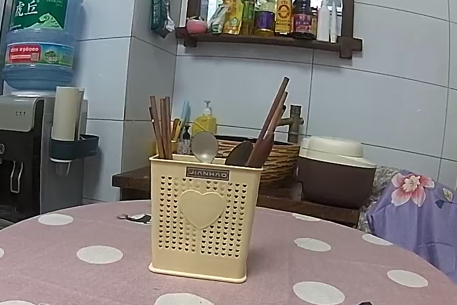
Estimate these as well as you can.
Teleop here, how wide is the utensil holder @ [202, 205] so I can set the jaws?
13.2cm.

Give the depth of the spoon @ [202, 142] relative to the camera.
47.4cm.

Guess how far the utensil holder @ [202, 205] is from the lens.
45.4cm.

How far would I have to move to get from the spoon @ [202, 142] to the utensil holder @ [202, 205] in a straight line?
8.6cm.

